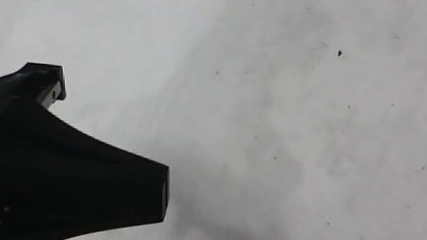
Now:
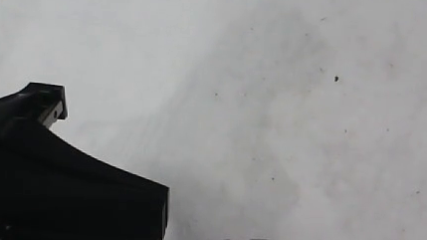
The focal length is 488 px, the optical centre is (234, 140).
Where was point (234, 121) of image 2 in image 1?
[235, 101]
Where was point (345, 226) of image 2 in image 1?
[349, 204]
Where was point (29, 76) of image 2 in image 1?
[27, 57]
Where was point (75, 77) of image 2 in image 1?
[77, 59]
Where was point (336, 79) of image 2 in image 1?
[340, 53]
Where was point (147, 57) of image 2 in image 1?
[147, 37]
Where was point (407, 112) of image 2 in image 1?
[412, 85]
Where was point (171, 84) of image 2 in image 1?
[171, 64]
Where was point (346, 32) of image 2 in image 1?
[349, 5]
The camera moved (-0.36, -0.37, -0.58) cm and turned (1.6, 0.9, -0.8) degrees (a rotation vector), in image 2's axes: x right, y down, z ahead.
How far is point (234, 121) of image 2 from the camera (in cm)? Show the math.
In image 1: (235, 101)
Lens distortion: small
With the camera's turn undone = (235, 101) rotated by (-1.6, -0.9, 0.8) degrees = (228, 115)
Disparity in x = 228 - 234 = -6 px, too small to triangulate
Depth by eye ≈ 27.4 cm
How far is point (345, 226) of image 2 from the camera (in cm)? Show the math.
In image 1: (349, 204)
Lens distortion: small
With the camera's turn undone = (349, 204) rotated by (-1.6, -0.9, 0.8) degrees = (340, 219)
Disparity in y = 219 - 226 = -7 px, too small to triangulate
Depth by eye ≈ 21.0 cm
